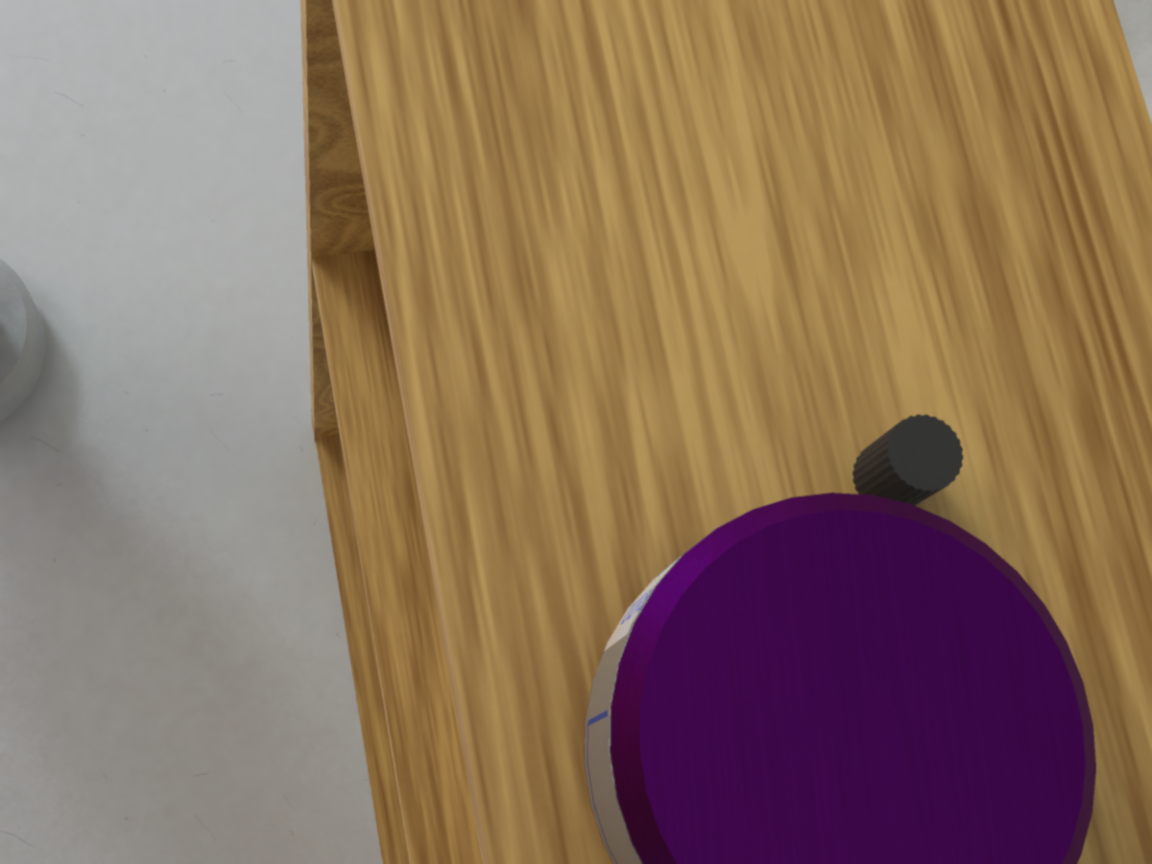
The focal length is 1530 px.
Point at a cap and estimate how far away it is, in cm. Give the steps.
Position in the image: (909, 461)
Edges: (884, 433), (930, 494)
Span in the image = √((930 − 884)² + (494 − 433)²) = 76 px
True span ≈ 1.4 cm
Depth = focal length × true span ÷ span in the image = 1530 × 1.4 ÷ 76 = 28.2 cm
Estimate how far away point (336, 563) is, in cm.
78.5
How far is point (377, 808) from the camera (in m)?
0.755
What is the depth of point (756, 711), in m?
0.252
